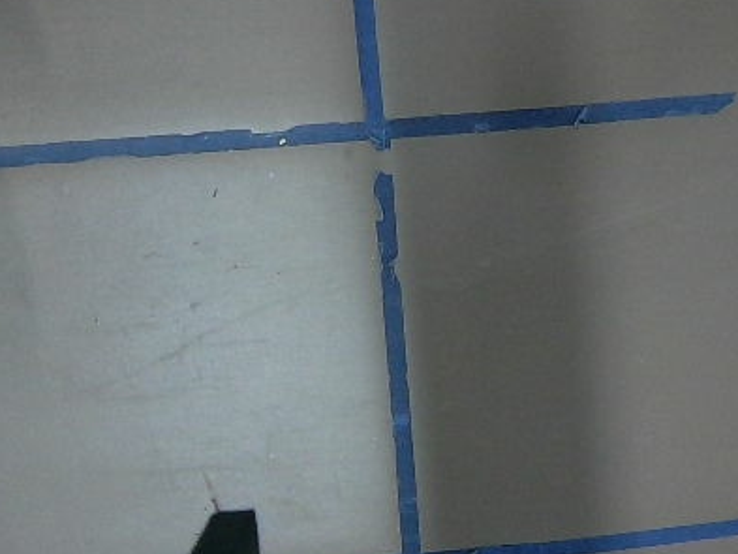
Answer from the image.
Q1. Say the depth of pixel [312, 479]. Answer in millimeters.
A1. Approximately 484mm

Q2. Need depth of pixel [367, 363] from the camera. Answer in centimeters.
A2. Approximately 46.8cm

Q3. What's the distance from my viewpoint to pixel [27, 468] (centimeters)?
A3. Approximately 48.5cm

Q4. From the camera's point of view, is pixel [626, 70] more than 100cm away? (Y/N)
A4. N

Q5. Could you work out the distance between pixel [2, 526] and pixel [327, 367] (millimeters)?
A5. Approximately 193mm

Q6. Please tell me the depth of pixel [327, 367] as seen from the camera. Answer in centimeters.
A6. Approximately 46.9cm

